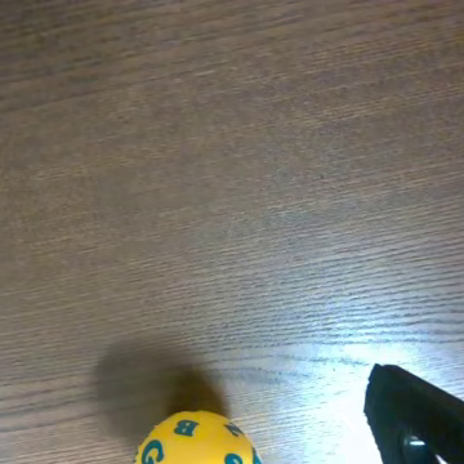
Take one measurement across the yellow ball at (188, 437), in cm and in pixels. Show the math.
Physical size ≈ 4.8 cm
Edges: (147, 437), (246, 437)
Apparent size = 246 − 147 = 99 px
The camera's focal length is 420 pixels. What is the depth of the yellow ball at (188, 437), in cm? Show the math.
Depth = focal length × physical size ÷ apparent size = 420 × 4.8 ÷ 99 = 20.4 cm
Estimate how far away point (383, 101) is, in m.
0.207
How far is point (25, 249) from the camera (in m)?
0.219
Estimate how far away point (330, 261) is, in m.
0.221
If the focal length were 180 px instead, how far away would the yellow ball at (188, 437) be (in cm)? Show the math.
Depth = focal length × physical size ÷ apparent size = 180 × 4.8 ÷ 99 = 8.7 cm
